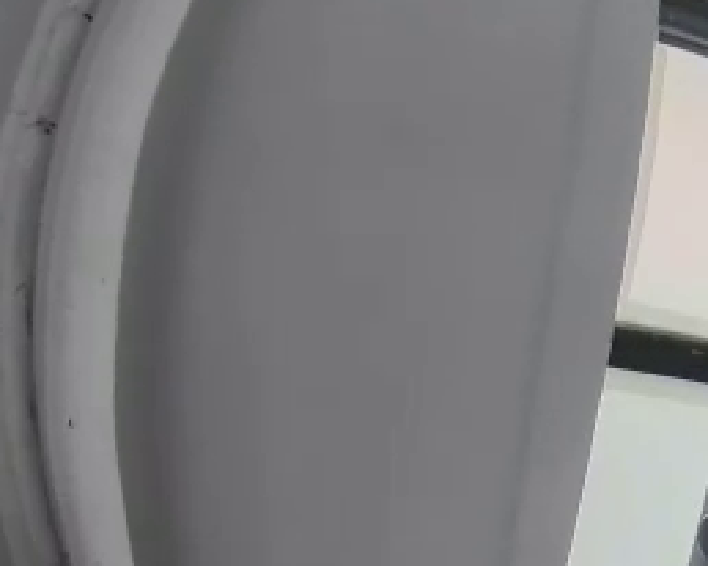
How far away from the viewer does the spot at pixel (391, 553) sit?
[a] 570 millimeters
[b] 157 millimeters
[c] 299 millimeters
a
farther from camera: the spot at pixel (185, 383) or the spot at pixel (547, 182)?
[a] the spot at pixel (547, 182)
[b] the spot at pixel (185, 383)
b
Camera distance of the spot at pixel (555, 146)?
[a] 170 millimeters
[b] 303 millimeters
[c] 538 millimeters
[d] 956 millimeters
c
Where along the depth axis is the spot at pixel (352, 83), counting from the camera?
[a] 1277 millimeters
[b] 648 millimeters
b
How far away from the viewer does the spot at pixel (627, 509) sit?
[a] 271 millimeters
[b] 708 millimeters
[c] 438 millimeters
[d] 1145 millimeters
b
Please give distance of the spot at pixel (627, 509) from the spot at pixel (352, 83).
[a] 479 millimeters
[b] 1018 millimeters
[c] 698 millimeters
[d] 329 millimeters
b
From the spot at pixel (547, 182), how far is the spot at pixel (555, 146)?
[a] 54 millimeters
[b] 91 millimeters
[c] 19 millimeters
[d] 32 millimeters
a
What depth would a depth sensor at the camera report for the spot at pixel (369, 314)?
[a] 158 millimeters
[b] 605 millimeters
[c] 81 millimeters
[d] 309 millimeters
b
